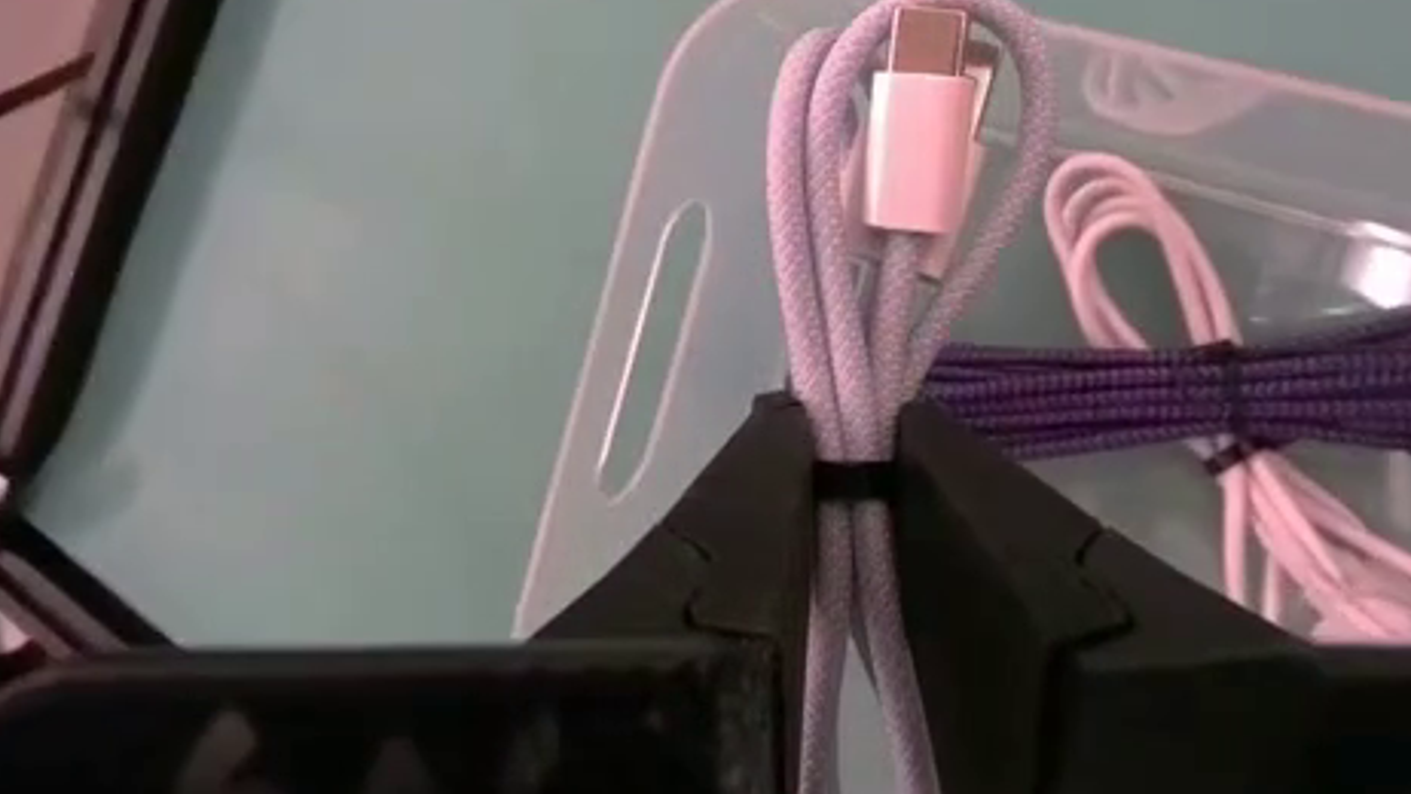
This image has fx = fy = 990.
1. Ignore everything else; how wide is the connector at (926, 96)? Roughly is fine.
About 0.01 m across.
2. What's the depth of the connector at (926, 96) in this frame? Roughly is fine.
Roughly 0.11 m from the viewpoint.
